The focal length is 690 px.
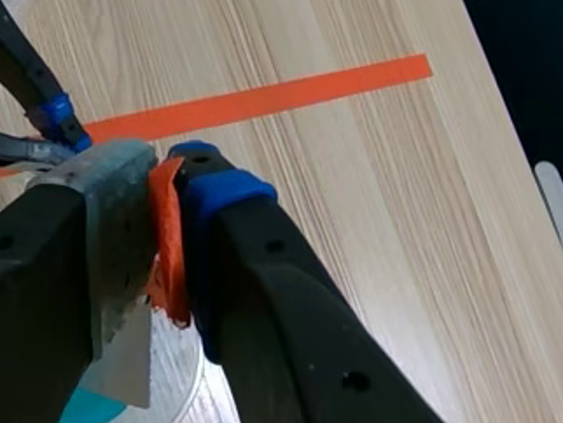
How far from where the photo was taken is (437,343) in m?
0.51

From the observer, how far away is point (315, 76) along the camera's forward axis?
501 millimetres

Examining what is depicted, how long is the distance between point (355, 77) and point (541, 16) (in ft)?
0.68

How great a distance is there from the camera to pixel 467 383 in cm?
51.5

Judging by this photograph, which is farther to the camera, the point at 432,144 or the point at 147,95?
the point at 432,144

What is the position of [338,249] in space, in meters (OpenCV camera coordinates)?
(0.038, 0.025, 0.483)

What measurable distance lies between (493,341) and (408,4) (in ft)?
0.90

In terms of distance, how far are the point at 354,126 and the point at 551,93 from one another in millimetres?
223

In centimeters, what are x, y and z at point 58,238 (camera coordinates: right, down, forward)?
(-3.1, 0.4, 9.3)

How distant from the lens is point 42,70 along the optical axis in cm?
26.3

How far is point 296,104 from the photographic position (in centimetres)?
48.8

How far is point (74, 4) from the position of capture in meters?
0.42

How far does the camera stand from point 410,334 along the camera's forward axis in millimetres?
499

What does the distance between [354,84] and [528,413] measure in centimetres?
27.8

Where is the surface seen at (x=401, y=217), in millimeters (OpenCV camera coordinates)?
(87, 4, 514)

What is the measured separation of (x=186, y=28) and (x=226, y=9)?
37 mm

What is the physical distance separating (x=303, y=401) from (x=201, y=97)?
0.40 m

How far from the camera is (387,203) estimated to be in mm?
510

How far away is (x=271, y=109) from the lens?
478mm
